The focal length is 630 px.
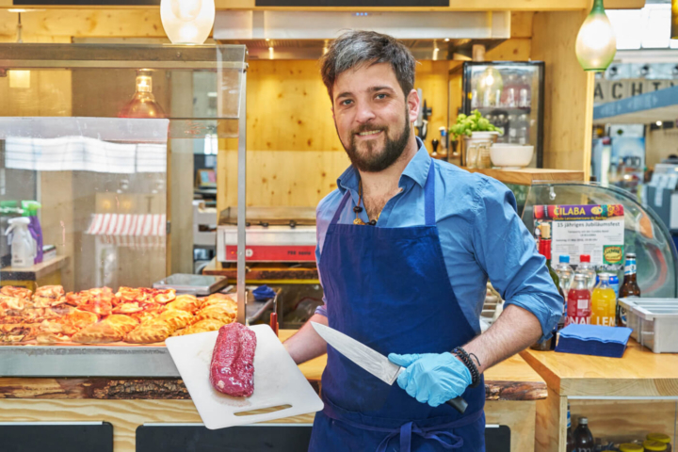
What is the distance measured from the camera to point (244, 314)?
1.94m

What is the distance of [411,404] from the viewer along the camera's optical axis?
157 centimetres

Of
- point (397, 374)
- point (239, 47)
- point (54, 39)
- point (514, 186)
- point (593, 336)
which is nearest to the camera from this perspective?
point (397, 374)

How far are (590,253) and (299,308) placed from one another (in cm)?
232

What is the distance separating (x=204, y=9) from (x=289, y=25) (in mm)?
2184

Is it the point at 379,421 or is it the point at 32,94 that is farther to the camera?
the point at 32,94

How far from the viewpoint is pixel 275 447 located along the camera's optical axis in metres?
1.92

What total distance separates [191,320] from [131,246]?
13.7 inches

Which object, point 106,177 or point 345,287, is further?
point 106,177

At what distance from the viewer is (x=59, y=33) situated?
5.14 metres

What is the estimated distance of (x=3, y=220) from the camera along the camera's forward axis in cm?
211

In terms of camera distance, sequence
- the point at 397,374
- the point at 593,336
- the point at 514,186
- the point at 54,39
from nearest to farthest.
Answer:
the point at 397,374, the point at 593,336, the point at 514,186, the point at 54,39

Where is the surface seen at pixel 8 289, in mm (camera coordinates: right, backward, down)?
(-1058, -2025, 204)

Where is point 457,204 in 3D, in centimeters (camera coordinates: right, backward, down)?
(29, -154, -5)

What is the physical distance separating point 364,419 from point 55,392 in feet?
3.05

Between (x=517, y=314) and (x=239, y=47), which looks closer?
(x=517, y=314)

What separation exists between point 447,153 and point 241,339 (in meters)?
3.55

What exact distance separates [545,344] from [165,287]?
1375 millimetres

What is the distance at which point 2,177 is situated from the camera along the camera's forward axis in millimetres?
2029

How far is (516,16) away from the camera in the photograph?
527 cm

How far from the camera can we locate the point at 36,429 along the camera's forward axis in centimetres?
190

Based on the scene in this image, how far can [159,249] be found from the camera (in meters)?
2.13

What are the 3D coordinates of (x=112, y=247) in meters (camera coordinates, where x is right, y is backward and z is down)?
(-0.76, -2.11, 0.07)
